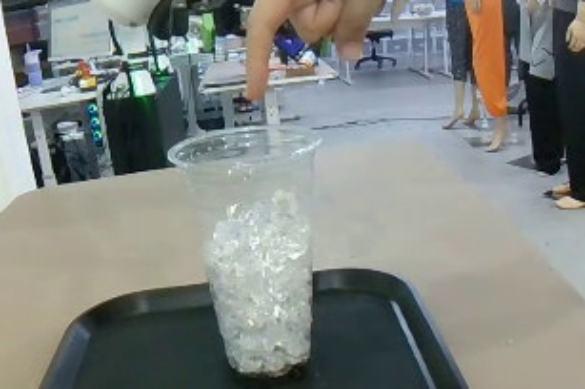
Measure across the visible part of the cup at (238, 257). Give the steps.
True size ≈ 14.8 cm
Edges: (234, 368), (244, 128)
Size in pixels = √((244 - 234)² + (368 - 128)²) = 240 px
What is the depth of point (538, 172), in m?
3.515
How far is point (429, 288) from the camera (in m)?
0.503
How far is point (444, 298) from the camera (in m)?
0.485
